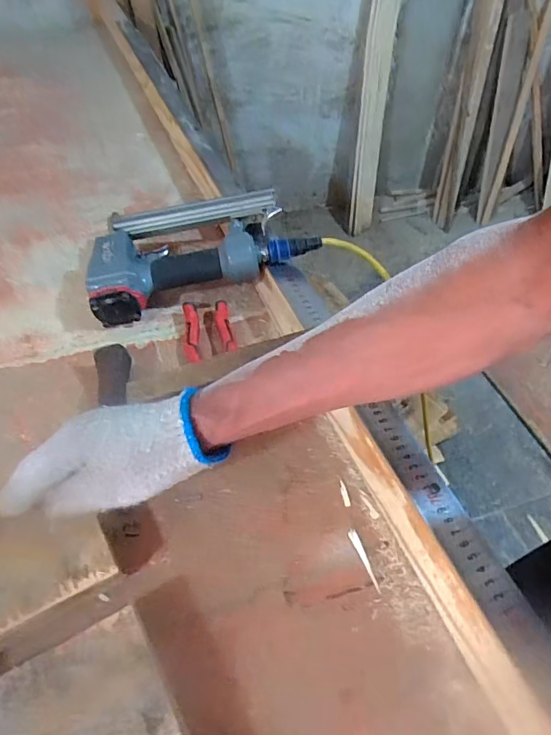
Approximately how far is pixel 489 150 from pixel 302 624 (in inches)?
87.67

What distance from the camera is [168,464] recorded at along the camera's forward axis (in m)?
0.32

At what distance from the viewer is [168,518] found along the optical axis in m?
0.41

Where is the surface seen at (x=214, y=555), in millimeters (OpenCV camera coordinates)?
(-51, 155, 393)

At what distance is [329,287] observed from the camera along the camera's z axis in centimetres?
182.3

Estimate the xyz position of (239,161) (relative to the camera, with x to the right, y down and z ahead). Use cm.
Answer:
(-15.2, -87.3, 201.9)

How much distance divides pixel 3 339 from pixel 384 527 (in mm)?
450

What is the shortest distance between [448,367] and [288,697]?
25.4cm

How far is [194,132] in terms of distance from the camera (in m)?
0.80

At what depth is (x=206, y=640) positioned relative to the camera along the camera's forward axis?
344mm

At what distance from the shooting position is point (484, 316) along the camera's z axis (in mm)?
305

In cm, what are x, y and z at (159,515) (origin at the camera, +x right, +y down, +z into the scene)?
(-10.0, 12.8, 41.1)

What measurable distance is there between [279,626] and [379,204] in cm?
201.5

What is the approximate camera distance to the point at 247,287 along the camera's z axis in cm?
61.2

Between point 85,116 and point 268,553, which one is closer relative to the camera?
point 268,553

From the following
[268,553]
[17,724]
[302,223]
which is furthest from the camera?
[302,223]

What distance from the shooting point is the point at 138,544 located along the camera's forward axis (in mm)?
392

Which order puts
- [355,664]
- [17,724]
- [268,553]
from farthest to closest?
[268,553]
[355,664]
[17,724]

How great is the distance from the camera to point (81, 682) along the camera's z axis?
0.30m

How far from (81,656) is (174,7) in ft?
6.17

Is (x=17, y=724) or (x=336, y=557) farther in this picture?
(x=336, y=557)

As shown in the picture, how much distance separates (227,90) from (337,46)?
44.1 cm

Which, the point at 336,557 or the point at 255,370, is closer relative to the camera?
the point at 255,370
